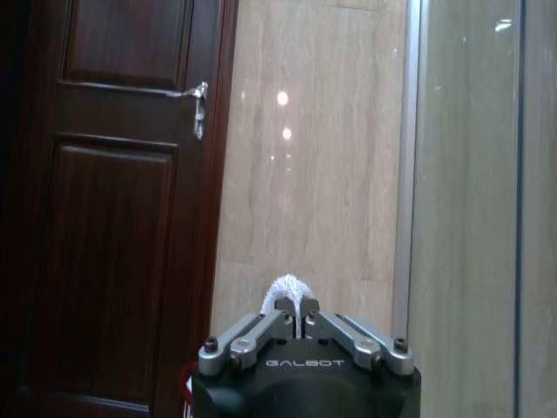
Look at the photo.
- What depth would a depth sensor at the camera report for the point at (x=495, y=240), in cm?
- approximately 45.6 centimetres
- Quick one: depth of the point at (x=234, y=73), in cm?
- approximately 85.7 centimetres
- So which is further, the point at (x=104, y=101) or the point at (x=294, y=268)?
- the point at (x=104, y=101)
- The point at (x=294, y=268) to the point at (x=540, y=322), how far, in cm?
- approximately 52.5 centimetres
